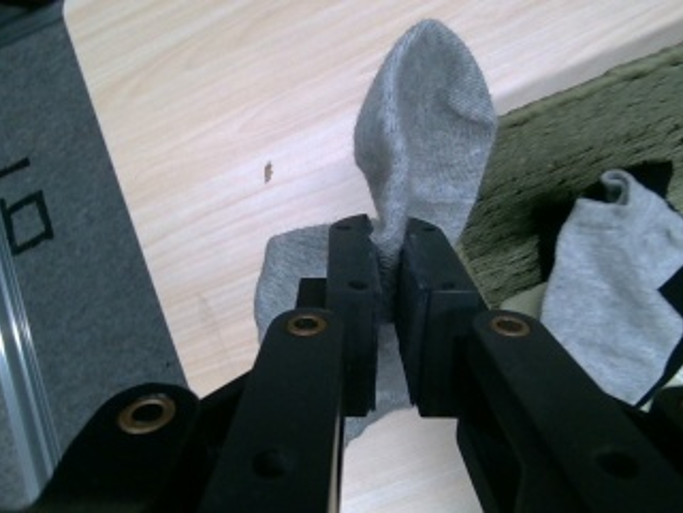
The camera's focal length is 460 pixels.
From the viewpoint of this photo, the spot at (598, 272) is 10 inches away.
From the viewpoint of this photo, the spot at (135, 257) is 41 inches away.
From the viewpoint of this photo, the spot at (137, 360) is 40 inches away.
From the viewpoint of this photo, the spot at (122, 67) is 15 inches away.
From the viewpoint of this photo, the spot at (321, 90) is 14 inches away.
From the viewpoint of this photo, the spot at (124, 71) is 15 inches away.
